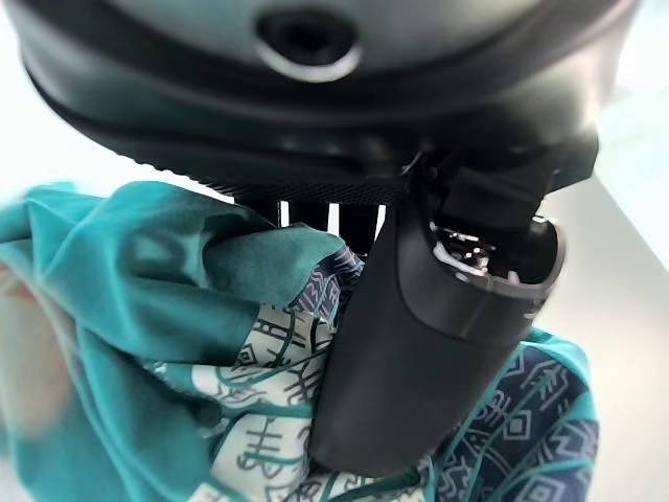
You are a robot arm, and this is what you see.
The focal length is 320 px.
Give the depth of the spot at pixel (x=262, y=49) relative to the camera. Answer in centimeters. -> Close to 4.4 cm.
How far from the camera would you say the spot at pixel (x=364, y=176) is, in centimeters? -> Around 6.3 cm.
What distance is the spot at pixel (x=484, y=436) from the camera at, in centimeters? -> Estimated at 10.6 cm.
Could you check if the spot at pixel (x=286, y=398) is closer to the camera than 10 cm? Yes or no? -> yes
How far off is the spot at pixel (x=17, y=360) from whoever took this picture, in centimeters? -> Around 10.5 cm.
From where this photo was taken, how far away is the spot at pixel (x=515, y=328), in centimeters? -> Close to 6.6 cm.
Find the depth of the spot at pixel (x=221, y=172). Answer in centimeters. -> Looks like 6.3 cm.
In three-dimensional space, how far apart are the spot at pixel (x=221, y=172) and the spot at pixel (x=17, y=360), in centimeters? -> That's roughly 10.9 cm.
